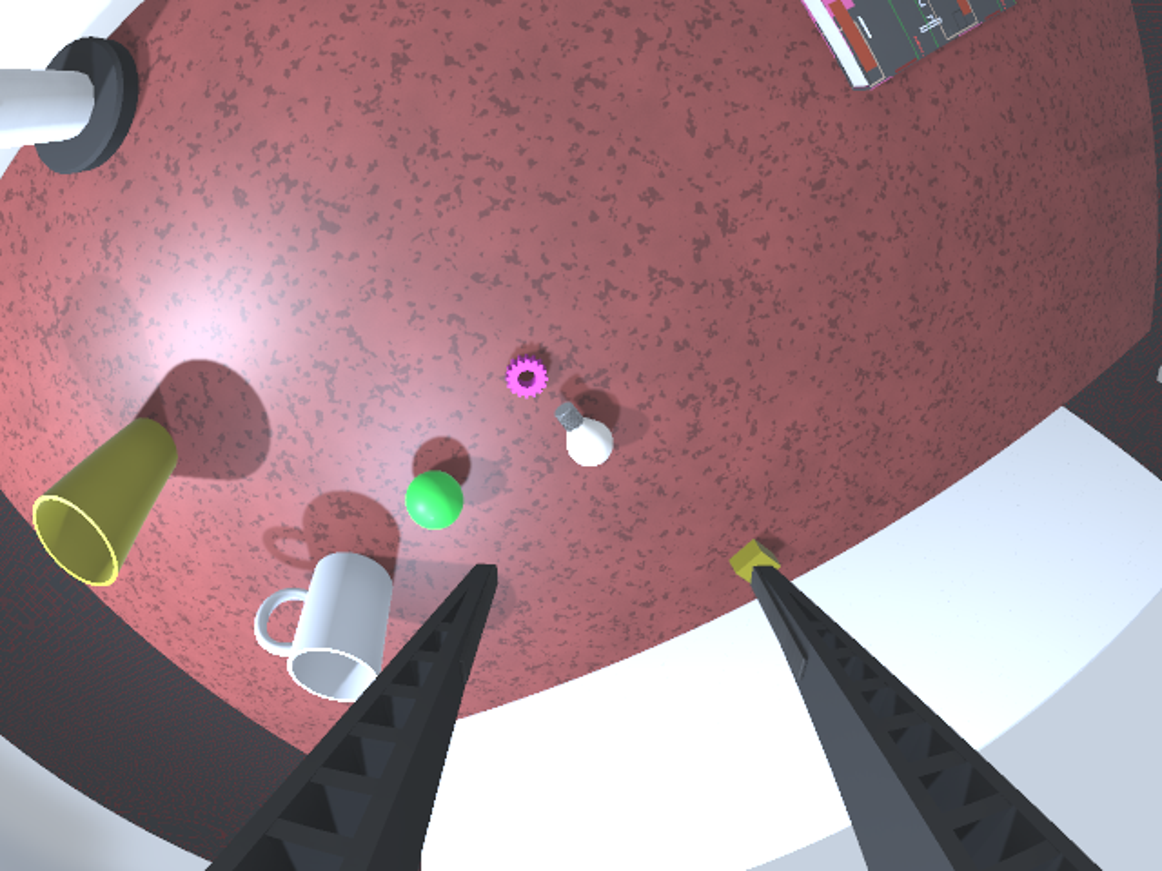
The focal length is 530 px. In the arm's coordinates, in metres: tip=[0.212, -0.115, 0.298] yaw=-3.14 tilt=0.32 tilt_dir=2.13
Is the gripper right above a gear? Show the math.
Gear: pixel (527, 385)
Spot straight below the gripper: (537, 284)
Offset right in the image: about -0.008 m
Offset up in the image: about -0.063 m
Image right, in the arm's axes = (cos(yaw), sin(yaw)) = (cos(-3.14), sin(-3.14)) = (-1.000, -0.002)
Image up, in the arm's axes = (-sin(yaw), cos(yaw)) = (0.002, -1.000)
Move = offset right * image right + offset up * image up = -0.008 * (-1.000, -0.002) + (-0.063) * (0.002, -1.000) = (0.008, 0.063) m
Target = tip + move = (0.212, -0.115) + (0.008, 0.063) = (0.220, -0.052) m
Distance to move = sqrt(0.008^2 + 0.063^2) = 0.064 m
Lined up (within 0.02 m)? 0.064 >= 0.02, so no
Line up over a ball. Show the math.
Ball: pixel (434, 499)
Spot straight below the gripper: (537, 284)
Offset right in the image: about -0.073 m
Offset up in the image: about -0.125 m
Image right, in the arm's axes = (cos(yaw), sin(yaw)) = (cos(-3.14), sin(-3.14)) = (-1.000, -0.002)
Image up, in the arm's axes = (-sin(yaw), cos(yaw)) = (0.002, -1.000)
Move = offset right * image right + offset up * image up = -0.073 * (-1.000, -0.002) + (-0.125) * (0.002, -1.000) = (0.073, 0.125) m
Target = tip + move = (0.212, -0.115) + (0.073, 0.125) = (0.285, 0.010) m
Distance to move = sqrt(0.073^2 + 0.125^2) = 0.145 m
Lined up before moving (within 0.02 m)? 0.145 >= 0.02, so no
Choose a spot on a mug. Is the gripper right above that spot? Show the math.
Mug: pixel (334, 625)
Spot straight below the gripper: (537, 284)
Offset right in the image: about -0.154 m
Offset up in the image: about -0.199 m
Image right, in the arm's axes = (cos(yaw), sin(yaw)) = (cos(-3.14), sin(-3.14)) = (-1.000, -0.002)
Image up, in the arm's axes = (-sin(yaw), cos(yaw)) = (0.002, -1.000)
Move = offset right * image right + offset up * image up = -0.154 * (-1.000, -0.002) + (-0.199) * (0.002, -1.000) = (0.154, 0.199) m
Target = tip + move = (0.212, -0.115) + (0.154, 0.199) = (0.366, 0.084) m
Distance to move = sqrt(0.154^2 + 0.199^2) = 0.252 m
Lined up (within 0.02 m)? 0.252 >= 0.02, so no
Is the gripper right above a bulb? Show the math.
Bulb: pixel (585, 436)
Spot straight below the gripper: (537, 284)
Offset right in the image: about 0.026 m
Offset up in the image: about -0.092 m
Image right, in the arm's axes = (cos(yaw), sin(yaw)) = (cos(-3.14), sin(-3.14)) = (-1.000, -0.002)
Image up, in the arm's axes = (-sin(yaw), cos(yaw)) = (0.002, -1.000)
Move = offset right * image right + offset up * image up = 0.026 * (-1.000, -0.002) + (-0.092) * (0.002, -1.000) = (-0.026, 0.092) m
Target = tip + move = (0.212, -0.115) + (-0.026, 0.092) = (0.186, -0.023) m
Distance to move = sqrt((-0.026)^2 + 0.092^2) = 0.096 m
Lined up (within 0.02 m)? 0.096 >= 0.02, so no
